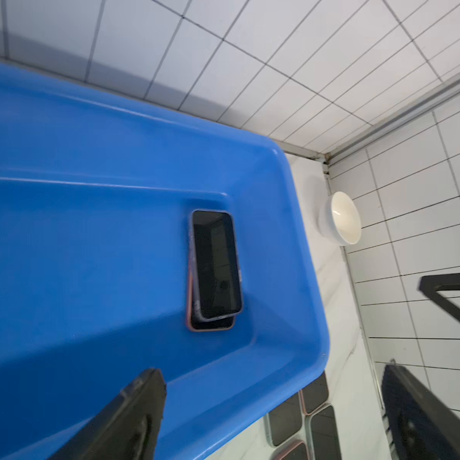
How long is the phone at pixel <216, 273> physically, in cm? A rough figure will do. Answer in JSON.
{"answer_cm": 15}
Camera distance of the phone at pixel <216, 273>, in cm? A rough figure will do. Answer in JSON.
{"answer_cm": 37}
